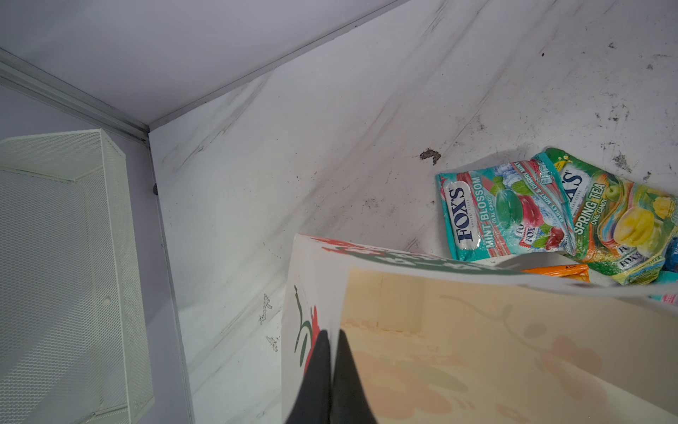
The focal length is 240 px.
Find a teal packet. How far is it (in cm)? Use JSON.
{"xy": [507, 214], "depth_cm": 32.2}
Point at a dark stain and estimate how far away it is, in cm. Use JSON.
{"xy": [429, 153], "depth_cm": 39.6}
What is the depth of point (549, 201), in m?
0.311
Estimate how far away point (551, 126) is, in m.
0.363
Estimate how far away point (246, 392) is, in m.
0.406
